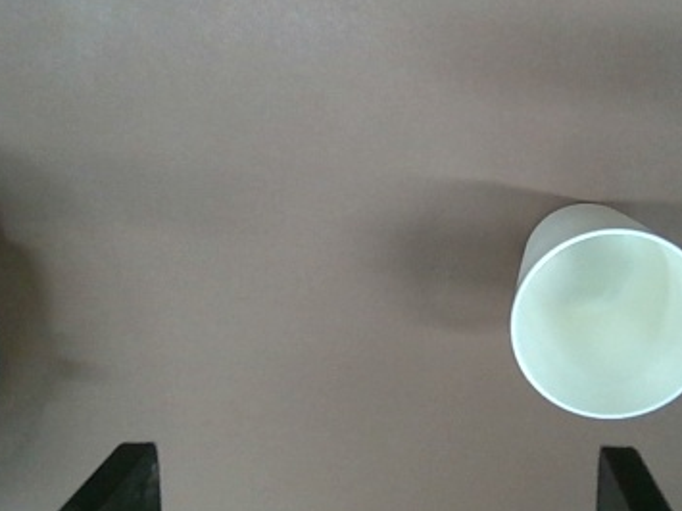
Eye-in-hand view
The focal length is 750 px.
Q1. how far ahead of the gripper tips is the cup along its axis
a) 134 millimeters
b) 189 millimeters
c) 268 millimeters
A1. b) 189 millimeters

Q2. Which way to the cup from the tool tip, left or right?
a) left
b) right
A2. b) right

